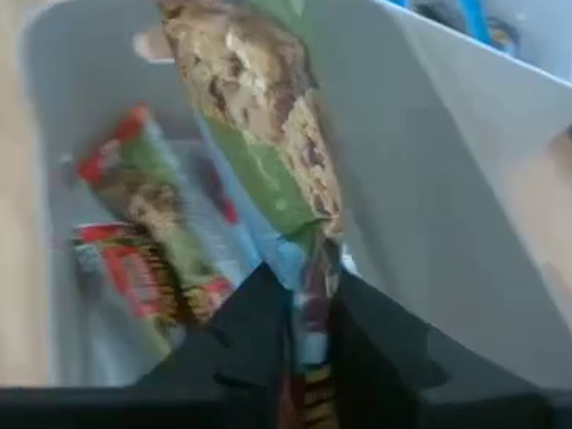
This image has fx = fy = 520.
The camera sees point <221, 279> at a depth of 18.7 cm.
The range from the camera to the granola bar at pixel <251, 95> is 9.1 cm.
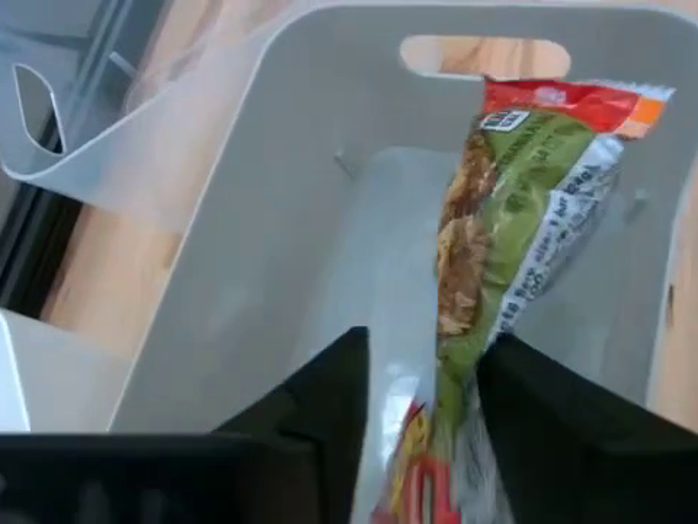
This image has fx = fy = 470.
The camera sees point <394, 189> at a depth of 22.0 cm.
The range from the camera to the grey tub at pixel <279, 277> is 19.4 cm.
